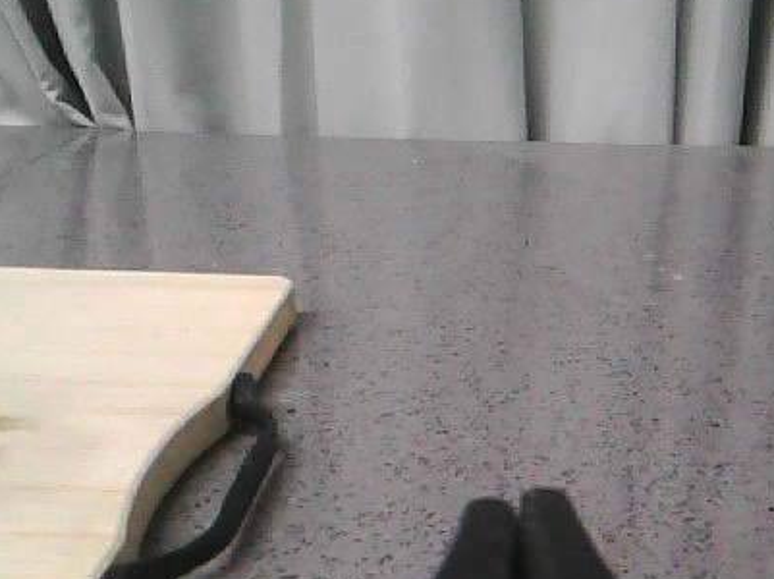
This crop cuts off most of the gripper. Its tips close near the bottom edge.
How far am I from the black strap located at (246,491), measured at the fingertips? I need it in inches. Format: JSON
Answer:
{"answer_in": 7}
